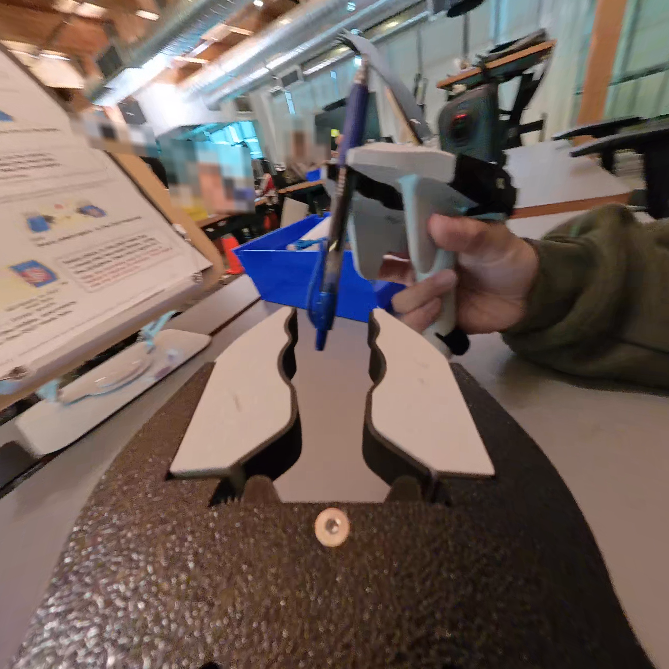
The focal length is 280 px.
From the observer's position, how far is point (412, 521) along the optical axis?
0.163 ft

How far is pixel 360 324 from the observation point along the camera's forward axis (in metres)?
0.373

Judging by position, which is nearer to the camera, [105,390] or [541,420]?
[541,420]

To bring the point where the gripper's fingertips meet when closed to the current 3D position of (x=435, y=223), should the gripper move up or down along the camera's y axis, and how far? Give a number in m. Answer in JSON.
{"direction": "up", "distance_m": 0.048}

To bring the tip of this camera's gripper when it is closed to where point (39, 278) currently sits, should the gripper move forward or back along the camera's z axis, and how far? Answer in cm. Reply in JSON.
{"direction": "forward", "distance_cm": 13.0}

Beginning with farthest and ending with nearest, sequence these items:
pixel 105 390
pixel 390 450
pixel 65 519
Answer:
pixel 105 390, pixel 65 519, pixel 390 450

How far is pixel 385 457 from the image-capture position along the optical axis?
7.1cm

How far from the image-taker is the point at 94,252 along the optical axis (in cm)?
31.2

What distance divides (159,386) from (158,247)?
180 millimetres

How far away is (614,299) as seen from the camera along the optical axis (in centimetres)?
18.9

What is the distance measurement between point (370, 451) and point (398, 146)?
5.35 inches

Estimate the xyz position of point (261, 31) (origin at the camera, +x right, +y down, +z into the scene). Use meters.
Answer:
(-1.245, -5.138, 4.765)

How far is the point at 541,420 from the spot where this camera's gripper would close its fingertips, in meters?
0.173

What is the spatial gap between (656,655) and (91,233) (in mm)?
510

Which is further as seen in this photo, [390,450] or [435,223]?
[435,223]

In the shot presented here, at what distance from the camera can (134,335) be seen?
35.92 inches

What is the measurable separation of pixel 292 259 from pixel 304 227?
0.235m

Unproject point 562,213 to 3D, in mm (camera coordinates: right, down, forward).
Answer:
(427, -226, 525)

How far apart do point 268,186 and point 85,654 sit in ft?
16.990

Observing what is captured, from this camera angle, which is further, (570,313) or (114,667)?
(570,313)

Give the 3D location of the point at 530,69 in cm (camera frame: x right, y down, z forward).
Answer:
(155.9, -211.1, 223.3)

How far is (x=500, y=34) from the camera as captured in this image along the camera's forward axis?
4586 mm

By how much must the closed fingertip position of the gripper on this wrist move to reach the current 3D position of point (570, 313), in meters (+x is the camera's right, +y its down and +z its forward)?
(0.173, -0.005, 0.062)

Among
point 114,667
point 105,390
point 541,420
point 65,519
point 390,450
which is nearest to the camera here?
point 114,667

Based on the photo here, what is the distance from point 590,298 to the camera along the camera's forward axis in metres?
0.195

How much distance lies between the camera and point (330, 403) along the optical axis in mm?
265

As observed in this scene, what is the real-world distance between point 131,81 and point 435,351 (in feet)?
21.082
